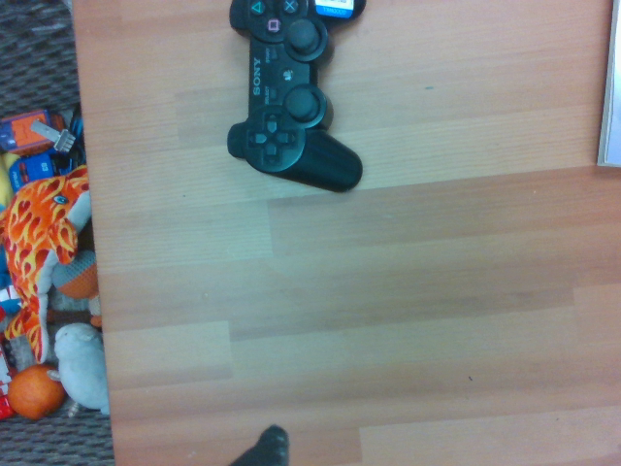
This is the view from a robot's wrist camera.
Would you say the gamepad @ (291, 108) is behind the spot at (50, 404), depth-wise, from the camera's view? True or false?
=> False.
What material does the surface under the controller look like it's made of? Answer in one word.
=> Wood
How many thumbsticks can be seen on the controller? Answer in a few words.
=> Two thumbsticks.
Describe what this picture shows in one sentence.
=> A black Sony game controller lies on a light wooden surface, with a pile of colourful items, including an orange flame-patterned plush toy, to the left and a dark gripper tip at the bottom edge.
